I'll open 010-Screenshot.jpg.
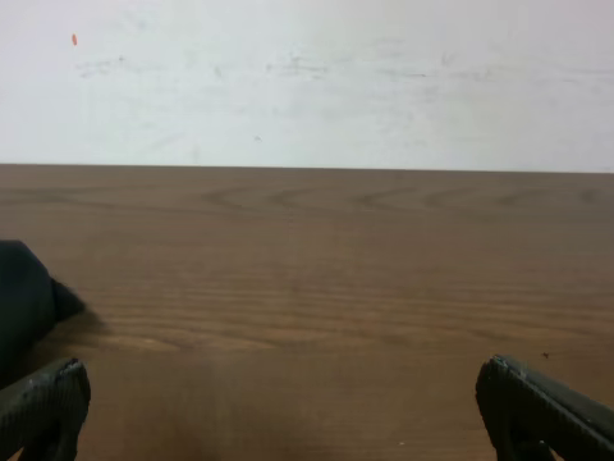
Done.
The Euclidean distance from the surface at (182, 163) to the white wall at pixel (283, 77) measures 18.8 cm.
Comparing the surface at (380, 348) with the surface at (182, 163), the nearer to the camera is the surface at (380, 348).
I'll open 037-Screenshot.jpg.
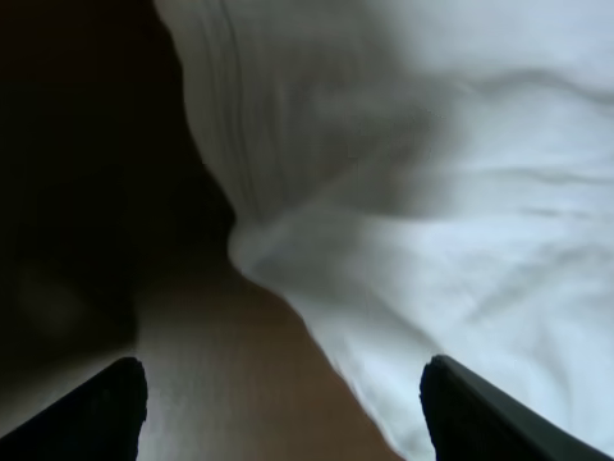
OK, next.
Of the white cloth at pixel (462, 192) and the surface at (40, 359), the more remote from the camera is the white cloth at pixel (462, 192).
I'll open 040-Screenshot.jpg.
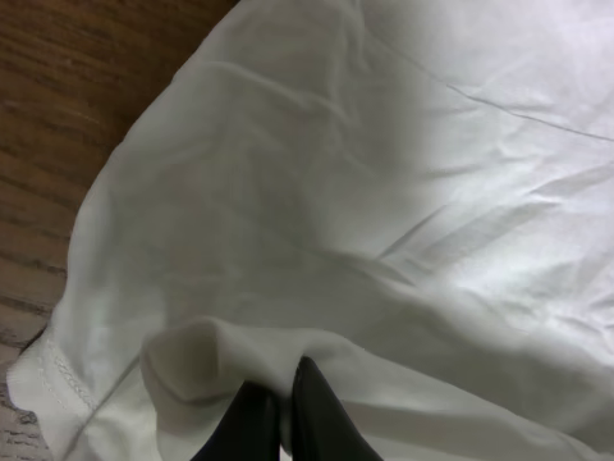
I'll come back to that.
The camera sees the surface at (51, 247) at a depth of 11.7 cm.
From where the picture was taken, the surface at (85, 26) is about 11.5 cm away.
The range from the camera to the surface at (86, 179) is 11.9 cm.
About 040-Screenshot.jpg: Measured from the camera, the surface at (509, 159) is 14.7 cm away.
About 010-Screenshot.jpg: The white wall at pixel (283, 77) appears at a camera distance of 55.3 cm.
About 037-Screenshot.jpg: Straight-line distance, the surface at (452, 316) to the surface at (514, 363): 4.7 cm.
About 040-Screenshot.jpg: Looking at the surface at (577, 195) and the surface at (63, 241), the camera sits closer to the surface at (63, 241).
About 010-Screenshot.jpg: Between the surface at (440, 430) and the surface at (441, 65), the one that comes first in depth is the surface at (440, 430).
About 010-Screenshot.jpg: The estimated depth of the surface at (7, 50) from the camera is 49.5 cm.
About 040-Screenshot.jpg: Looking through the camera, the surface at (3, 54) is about 11.0 cm away.
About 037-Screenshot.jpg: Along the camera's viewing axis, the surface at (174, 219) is 10.3 cm out.
